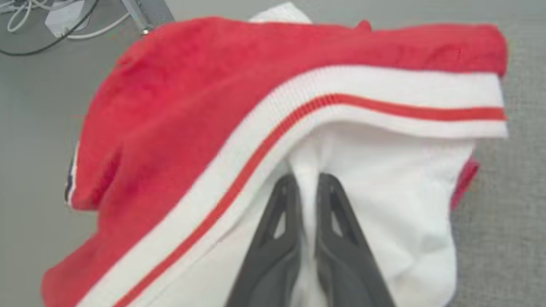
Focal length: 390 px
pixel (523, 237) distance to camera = 146 mm
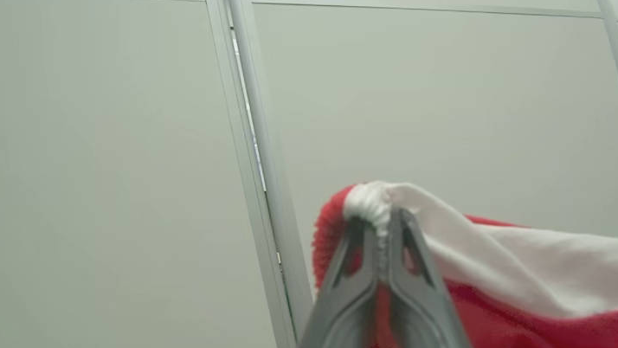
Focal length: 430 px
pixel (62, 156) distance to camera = 646 mm
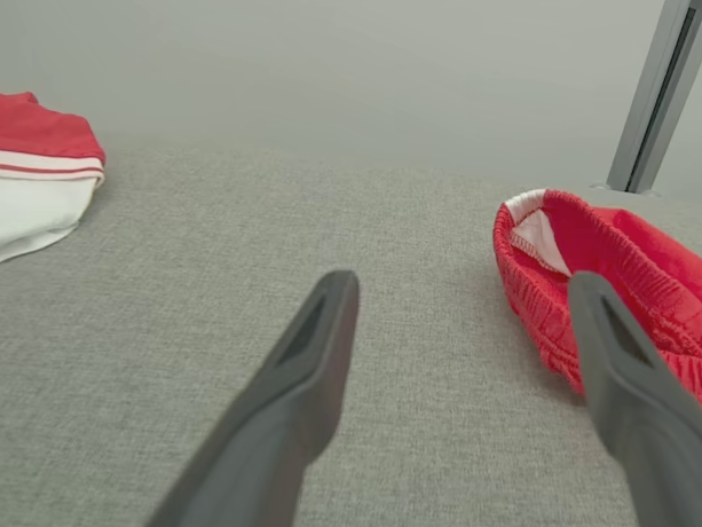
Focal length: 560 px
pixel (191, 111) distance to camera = 759 mm
